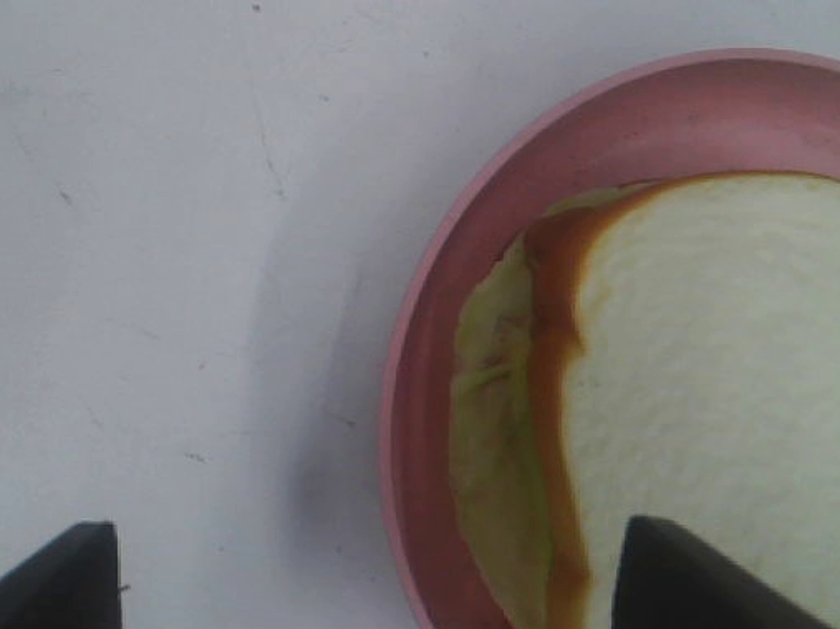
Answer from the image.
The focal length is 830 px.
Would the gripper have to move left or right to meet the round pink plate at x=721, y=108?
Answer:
right
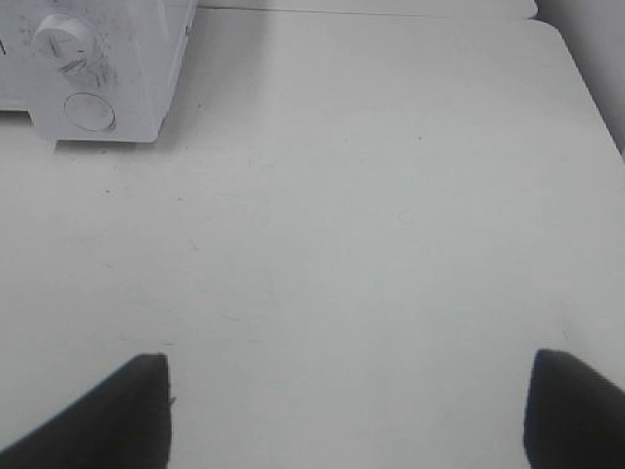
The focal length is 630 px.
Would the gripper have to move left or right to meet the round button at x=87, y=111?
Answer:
left
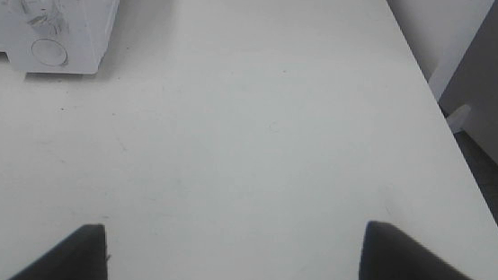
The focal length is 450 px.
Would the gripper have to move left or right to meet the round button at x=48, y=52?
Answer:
left
